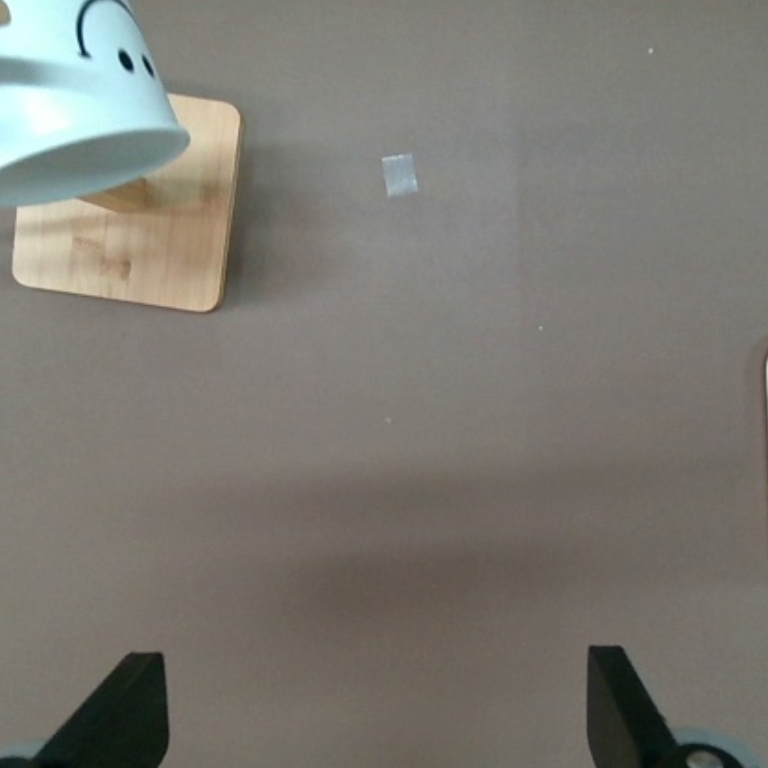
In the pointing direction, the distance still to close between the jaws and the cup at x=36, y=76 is 11.7 centimeters.
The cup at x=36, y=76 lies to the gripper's left.
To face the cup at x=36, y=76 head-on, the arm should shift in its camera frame up.
